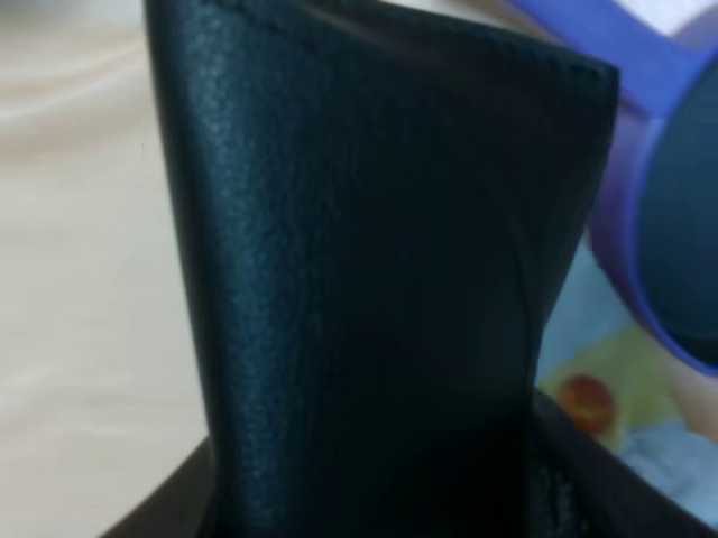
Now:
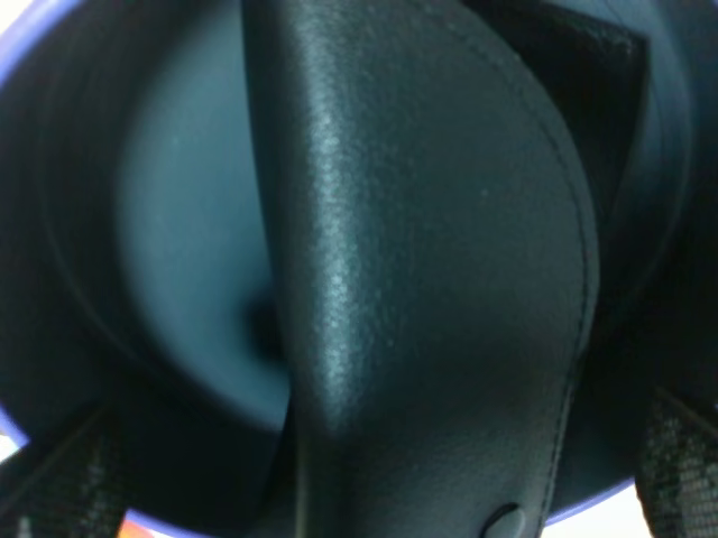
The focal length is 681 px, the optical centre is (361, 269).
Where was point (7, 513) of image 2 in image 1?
out of view
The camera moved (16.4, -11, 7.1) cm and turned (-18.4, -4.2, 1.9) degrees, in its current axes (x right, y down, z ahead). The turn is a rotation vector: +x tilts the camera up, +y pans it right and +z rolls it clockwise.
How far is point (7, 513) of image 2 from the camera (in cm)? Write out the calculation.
Same point in image 1: out of view, so can't triangulate
Depth by eye ≈ 8.0 cm
